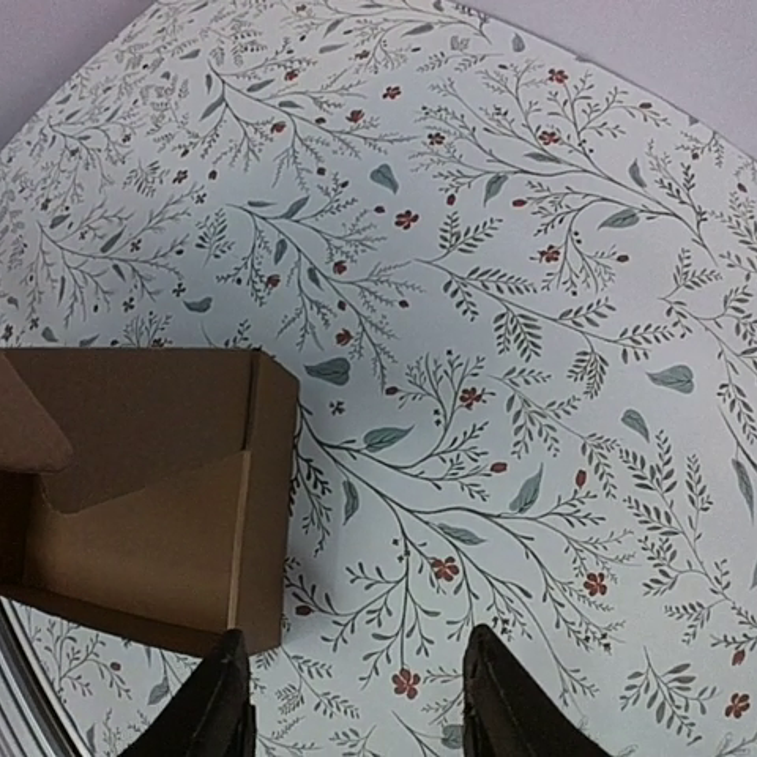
* **the box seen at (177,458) side relative to gripper (left/right):** left
* **fingertip plane to the box:** 13.4 centimetres
